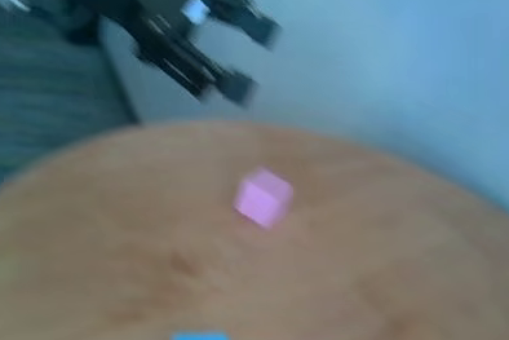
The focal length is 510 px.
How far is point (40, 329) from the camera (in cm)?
29.0
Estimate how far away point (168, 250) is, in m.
0.368
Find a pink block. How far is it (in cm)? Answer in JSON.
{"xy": [265, 195], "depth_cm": 40.4}
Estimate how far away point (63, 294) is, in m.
0.313
